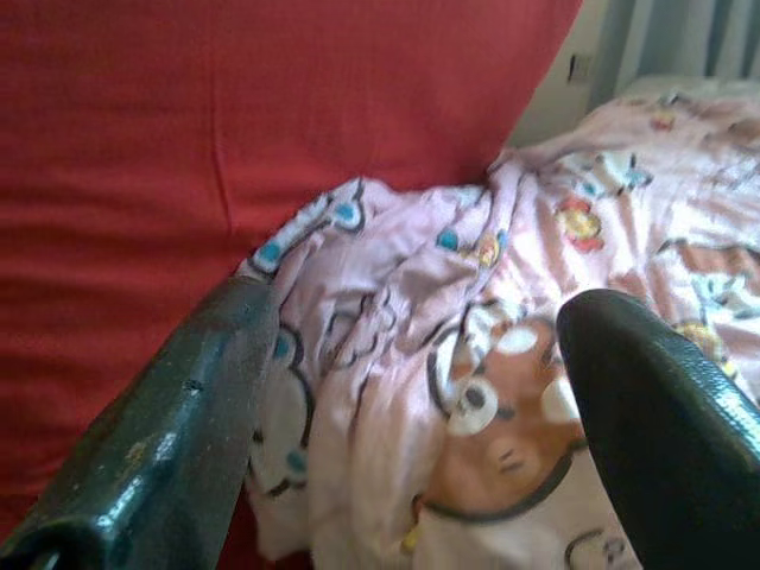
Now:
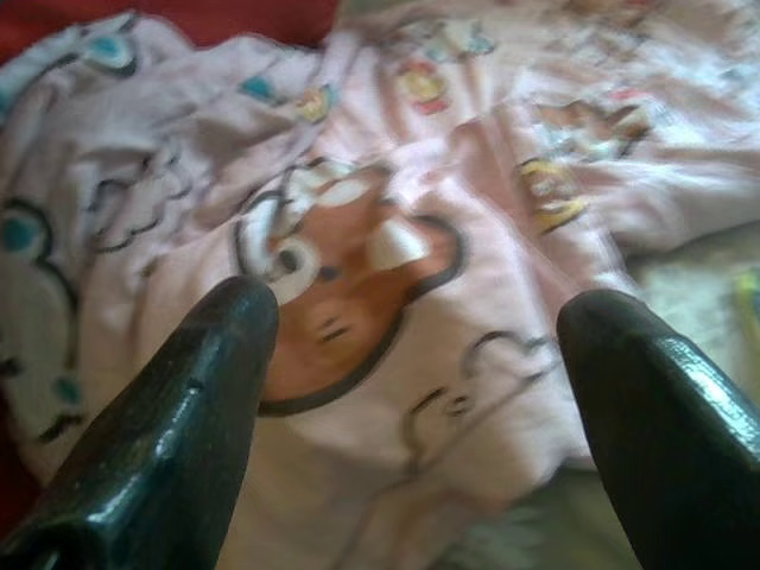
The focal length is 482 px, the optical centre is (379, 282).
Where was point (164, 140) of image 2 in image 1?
[380, 283]
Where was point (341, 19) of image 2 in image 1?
[505, 149]
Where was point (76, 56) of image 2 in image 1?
[328, 222]
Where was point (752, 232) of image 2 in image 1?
out of view
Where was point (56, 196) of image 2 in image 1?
[307, 322]
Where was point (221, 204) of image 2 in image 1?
[416, 335]
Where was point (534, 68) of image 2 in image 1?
[692, 203]
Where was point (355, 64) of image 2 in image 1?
[521, 203]
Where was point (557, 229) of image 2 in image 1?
hidden
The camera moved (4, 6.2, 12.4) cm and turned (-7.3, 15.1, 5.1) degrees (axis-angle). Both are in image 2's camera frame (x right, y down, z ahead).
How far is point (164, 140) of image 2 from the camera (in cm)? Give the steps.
Match in image 1: (380, 283)
Lens distortion: small
Corrected for the turn = (380, 283) rotated by (7.3, -15.1, -5.1) degrees = (247, 226)
Parallax in y = 226 - 140 = 86 px
Pixels from centre = 226 - 282 = -56 px
Depth = (focal length · move down - pixels from centre · move ahead) / parallax = (482 · 6.2 - (-56) · 12.4) / 86 = (2988.4 - (-694.4)) / 86 = 3682.8 / 86 = 42.8 cm
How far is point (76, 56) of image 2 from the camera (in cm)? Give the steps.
Match in image 1: (328, 222)
Lens distortion: small
Corrected for the turn = (328, 222) rotated by (7.3, -15.1, -5.1) degrees = (181, 163)
Parallax in y = 163 - 56 = 107 px
Pixels from centre = 163 - 282 = -119 px
Depth = (focal length · move down - pixels from centre · move ahead) / parallax = (482 · 6.2 - (-119) · 12.4) / 107 = (2988.4 - (-1475.6)) / 107 = 4464 / 107 = 41.7 cm
